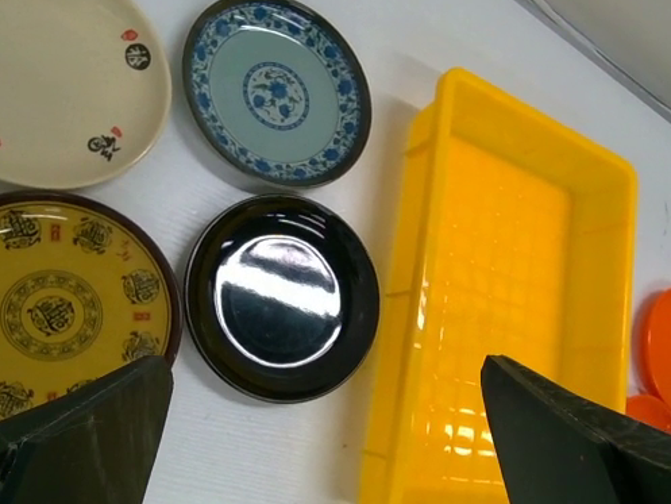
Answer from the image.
Given the gripper's current pointing direction, how far ahead of the fingertips is the gold plate seen at x=41, y=291 (inches)? Format: JSON
Answer:
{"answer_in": 5.0}
Given the gripper's current pointing direction, how far ahead of the fingertips is the yellow plastic bin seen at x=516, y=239 (inches)? Format: JSON
Answer:
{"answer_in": 11.5}
Given the gripper's current pointing direction, how far ahead of the fingertips is the cream plate seen at x=41, y=84 (inches)? Format: JSON
Answer:
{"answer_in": 9.3}
How far should you strafe to line up with the yellow plastic bin (inches)? Format: JSON Positive means right.
Answer:
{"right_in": 6.9}
Identify whether the cream plate seen at x=41, y=84 is left or right of the gripper in the image. Format: JSON
Answer:
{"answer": "left"}
Is the gold plate seen at x=41, y=291 sitting left or right of the fingertips? Format: JSON
Answer:
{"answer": "left"}
